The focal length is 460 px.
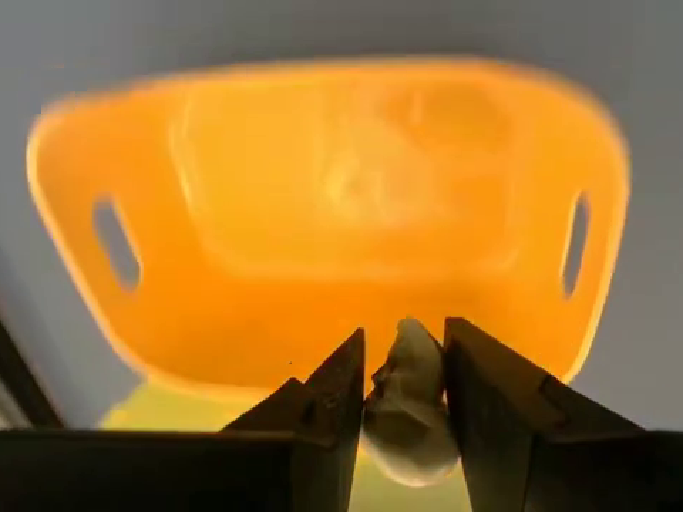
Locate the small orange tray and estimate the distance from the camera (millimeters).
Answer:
(330, 214), 186 millimeters

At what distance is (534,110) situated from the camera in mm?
144

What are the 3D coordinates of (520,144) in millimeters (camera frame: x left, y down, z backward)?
(-61, -38, -154)

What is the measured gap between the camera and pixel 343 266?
0.199 m

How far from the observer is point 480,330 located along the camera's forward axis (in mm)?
95

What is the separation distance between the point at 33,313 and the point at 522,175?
26.8 cm

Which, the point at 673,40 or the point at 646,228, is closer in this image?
the point at 673,40

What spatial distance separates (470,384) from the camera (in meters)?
0.083

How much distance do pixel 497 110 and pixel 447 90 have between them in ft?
0.058

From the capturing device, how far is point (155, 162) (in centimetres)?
16.9

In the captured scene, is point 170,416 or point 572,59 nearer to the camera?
point 572,59

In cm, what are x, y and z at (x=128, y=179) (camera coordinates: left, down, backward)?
(7.1, -2.6, -15.8)

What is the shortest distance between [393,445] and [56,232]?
11.4 cm

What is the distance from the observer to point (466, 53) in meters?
0.145

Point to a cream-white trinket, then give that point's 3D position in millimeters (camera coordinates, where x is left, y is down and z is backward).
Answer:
(406, 406), at (-13, 29, -88)

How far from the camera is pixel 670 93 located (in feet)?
0.455

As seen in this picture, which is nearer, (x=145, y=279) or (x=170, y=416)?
(x=145, y=279)

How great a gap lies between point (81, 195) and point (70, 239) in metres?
0.014

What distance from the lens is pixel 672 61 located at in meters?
0.134
